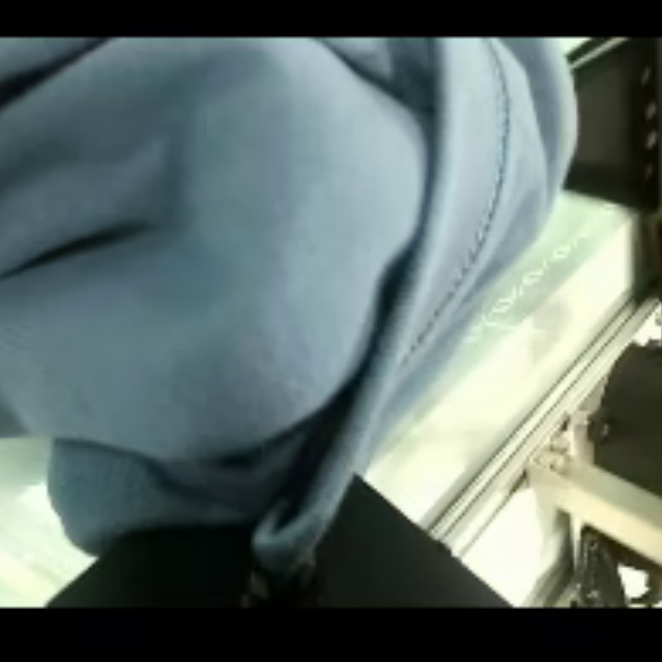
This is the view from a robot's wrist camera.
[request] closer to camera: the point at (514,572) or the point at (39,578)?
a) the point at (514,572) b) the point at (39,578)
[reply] b
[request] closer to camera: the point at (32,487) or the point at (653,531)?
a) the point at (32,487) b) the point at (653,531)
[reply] a
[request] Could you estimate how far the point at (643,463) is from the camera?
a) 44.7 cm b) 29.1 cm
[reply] a
